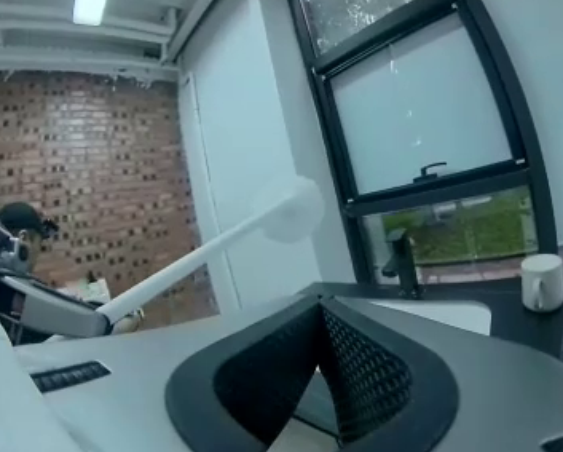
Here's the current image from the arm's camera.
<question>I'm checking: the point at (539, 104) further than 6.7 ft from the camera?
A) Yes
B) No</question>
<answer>B</answer>
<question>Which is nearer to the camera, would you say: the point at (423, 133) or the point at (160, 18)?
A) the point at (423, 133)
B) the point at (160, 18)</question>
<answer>A</answer>
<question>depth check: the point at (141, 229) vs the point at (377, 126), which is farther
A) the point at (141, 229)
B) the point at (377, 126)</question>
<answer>A</answer>
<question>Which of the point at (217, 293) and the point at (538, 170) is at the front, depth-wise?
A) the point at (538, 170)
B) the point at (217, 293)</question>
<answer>A</answer>
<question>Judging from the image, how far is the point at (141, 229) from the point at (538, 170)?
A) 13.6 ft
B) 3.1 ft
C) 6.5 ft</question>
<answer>A</answer>
